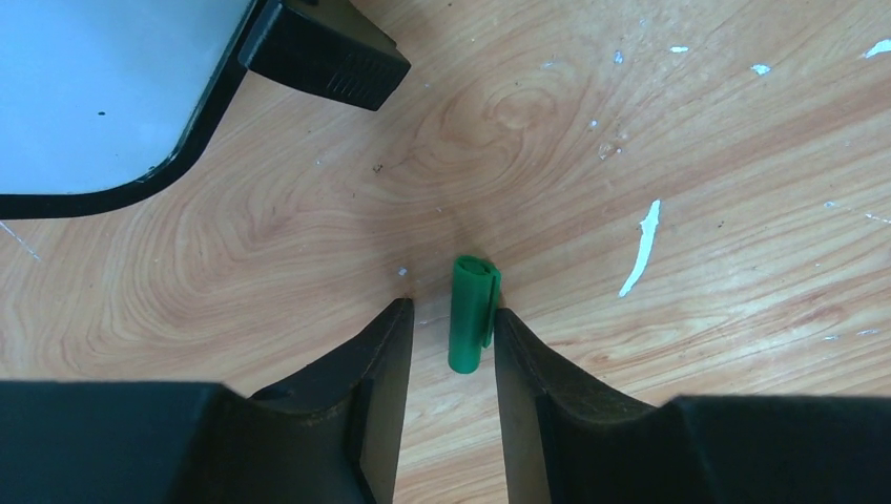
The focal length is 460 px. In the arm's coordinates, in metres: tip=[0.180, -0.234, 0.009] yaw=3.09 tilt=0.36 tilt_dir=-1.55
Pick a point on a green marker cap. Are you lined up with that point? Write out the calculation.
Green marker cap: at (474, 273)
Going straight down, the gripper lands at: (451, 312)
Error right in the image ≈ 0.007 m
Error up in the image ≈ 0.018 m
Image right, in the arm's axes = (cos(yaw), sin(yaw)) = (cos(3.09), sin(3.09)) = (-0.999, 0.052)
Image up, in the arm's axes = (-sin(yaw), cos(yaw)) = (-0.052, -0.999)
Move = error right × image right + error up × image up = 0.007 × (-0.999, 0.052) + 0.018 × (-0.052, -0.999) = (-0.008, -0.018) m
Goal = tip + move = (0.180, -0.234) + (-0.008, -0.018) = (0.172, -0.252) m
Distance to move = √((-0.008)² + (-0.018)²) = 0.01970 m
Lined up (within 0.02 m)? 0.01970 < 0.02, so yes
